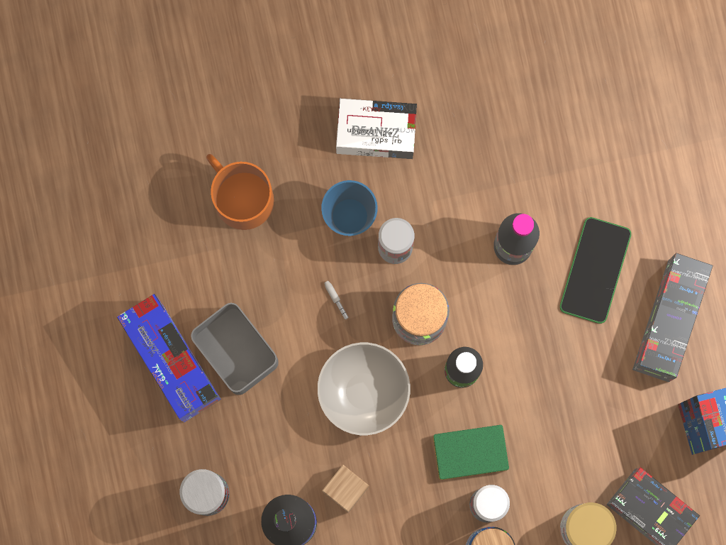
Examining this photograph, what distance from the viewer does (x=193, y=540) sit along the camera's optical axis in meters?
3.442

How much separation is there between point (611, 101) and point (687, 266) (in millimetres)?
300

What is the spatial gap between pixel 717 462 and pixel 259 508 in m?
0.695

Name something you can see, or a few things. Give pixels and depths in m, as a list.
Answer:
- mug (241, 194): 3.501 m
- bottle (516, 238): 3.314 m

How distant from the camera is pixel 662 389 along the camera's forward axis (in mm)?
3469

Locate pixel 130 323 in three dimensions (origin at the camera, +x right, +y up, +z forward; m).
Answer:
(-0.346, -0.076, 3.386)

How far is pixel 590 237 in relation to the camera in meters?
3.488

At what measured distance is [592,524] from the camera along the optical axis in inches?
131.29

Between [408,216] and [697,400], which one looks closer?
[697,400]

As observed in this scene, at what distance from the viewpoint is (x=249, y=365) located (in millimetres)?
3471

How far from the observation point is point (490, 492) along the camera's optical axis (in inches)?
130.58

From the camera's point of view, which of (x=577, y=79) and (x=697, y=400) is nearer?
(x=697, y=400)

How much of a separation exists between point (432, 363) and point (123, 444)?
0.485 metres

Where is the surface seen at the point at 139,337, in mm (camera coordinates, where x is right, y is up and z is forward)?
(-332, -96, 3384)

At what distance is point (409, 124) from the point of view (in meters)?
3.452

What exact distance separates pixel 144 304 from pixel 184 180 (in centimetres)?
22.9

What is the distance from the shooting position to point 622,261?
3.484 metres
